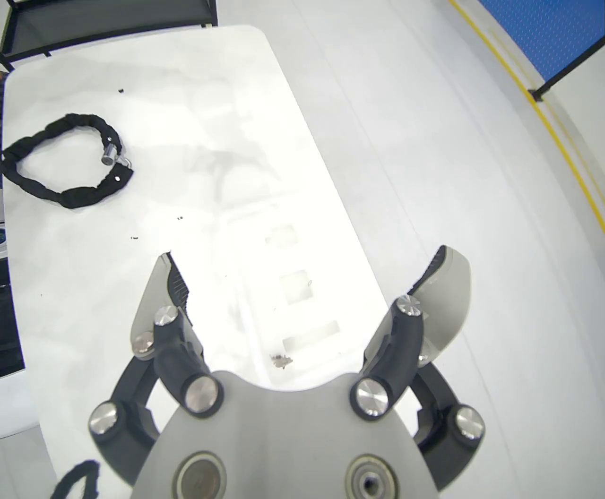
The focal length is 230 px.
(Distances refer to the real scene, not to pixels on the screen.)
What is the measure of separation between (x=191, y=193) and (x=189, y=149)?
9.5cm

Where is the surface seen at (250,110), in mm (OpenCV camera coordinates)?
(-94, -283, 476)

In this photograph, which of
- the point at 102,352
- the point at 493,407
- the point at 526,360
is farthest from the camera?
the point at 526,360

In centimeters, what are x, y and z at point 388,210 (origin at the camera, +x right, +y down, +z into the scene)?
(49.9, -16.9, 118.0)

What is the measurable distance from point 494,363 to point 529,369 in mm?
272

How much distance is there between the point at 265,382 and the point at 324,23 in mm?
2050

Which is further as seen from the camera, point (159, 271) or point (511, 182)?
point (511, 182)

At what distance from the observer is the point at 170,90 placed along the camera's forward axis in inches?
18.04

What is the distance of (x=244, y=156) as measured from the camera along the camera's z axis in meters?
0.45

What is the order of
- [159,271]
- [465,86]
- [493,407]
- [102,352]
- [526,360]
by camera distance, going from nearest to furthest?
[159,271]
[102,352]
[493,407]
[526,360]
[465,86]

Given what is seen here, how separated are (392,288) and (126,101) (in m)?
1.16

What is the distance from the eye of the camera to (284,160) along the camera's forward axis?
0.46m

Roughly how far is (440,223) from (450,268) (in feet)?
4.47

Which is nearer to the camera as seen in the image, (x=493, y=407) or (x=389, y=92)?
(x=493, y=407)

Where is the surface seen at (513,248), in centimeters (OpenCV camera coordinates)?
(131.9, 3.7, 126.1)

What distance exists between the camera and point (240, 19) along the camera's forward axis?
1352mm

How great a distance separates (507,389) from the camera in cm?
104.7

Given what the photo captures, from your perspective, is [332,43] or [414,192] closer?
[414,192]

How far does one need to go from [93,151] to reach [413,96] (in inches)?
67.62

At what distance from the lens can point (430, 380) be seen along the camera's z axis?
0.249 ft

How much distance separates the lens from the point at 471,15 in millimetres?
1701

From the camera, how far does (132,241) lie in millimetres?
376

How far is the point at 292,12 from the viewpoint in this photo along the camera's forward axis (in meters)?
1.43
